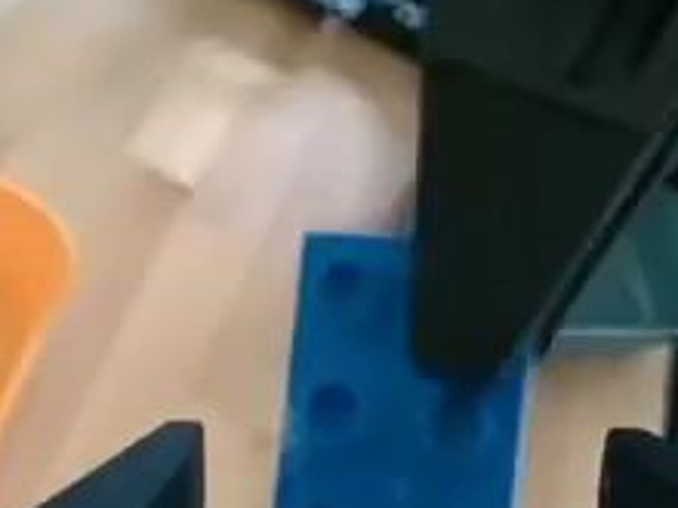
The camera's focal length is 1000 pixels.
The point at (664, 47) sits 12.6 centimetres from the camera.
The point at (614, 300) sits 68.1 centimetres from the camera.
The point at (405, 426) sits 13.5 centimetres from the camera.
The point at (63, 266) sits 42.5 centimetres from the camera.
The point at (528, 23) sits 12.9 centimetres from the camera.
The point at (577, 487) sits 59.9 centimetres from the camera.
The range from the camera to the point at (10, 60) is 56.1 centimetres.
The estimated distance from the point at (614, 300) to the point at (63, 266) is 39.9 centimetres.
